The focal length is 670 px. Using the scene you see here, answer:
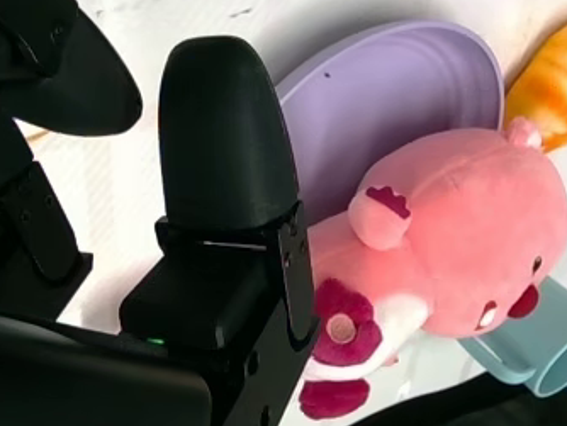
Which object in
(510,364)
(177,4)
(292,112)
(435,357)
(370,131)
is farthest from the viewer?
(435,357)

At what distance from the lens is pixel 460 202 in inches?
12.78

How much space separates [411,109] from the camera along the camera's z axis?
382 mm

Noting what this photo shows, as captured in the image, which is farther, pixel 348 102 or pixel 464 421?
pixel 464 421

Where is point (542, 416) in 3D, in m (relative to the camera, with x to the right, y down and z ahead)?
(0.405, 0.321, 1.078)

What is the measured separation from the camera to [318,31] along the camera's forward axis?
0.317m

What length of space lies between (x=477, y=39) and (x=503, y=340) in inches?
9.79

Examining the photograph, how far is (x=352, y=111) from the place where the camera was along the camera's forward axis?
14.09 inches

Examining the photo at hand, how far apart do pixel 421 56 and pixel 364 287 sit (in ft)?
0.423

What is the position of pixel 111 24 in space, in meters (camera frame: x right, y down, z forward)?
(-0.067, -0.073, 0.256)

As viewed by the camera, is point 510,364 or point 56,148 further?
point 510,364

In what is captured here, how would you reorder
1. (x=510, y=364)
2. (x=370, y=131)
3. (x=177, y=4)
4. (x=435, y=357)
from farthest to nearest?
(x=435, y=357) → (x=510, y=364) → (x=370, y=131) → (x=177, y=4)

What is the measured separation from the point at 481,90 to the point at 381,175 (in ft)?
0.287

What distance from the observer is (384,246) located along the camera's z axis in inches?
12.23

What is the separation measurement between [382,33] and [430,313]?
134mm

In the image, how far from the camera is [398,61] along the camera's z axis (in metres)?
0.352

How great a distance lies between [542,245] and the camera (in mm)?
342

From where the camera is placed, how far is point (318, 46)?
0.322 metres

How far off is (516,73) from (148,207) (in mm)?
248

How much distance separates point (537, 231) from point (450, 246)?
50mm

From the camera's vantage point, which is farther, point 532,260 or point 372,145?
point 372,145

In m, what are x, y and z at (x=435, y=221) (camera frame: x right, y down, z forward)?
(0.070, 0.004, 0.321)

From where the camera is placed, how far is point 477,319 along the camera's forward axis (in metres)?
0.339
